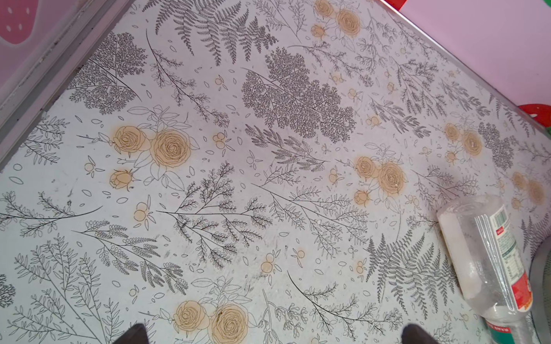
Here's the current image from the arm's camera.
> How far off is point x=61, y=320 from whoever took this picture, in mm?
220 mm
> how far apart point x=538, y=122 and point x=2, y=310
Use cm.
80.7 cm
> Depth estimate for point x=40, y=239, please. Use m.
0.230 m
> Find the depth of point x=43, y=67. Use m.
0.288 m
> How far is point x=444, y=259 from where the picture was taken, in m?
0.349 m
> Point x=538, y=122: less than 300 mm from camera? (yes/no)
no
